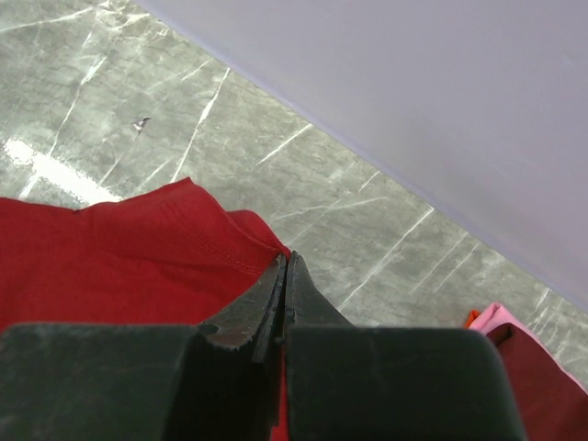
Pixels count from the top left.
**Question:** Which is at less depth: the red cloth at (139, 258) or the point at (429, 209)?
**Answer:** the red cloth at (139, 258)

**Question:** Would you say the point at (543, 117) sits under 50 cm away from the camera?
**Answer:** yes

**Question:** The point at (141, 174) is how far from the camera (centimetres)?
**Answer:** 30.7 cm

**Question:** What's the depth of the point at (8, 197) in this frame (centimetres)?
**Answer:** 28.2 cm

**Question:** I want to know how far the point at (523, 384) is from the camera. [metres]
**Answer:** 0.294 m

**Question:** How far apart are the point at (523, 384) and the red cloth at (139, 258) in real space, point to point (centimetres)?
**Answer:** 33.0 cm

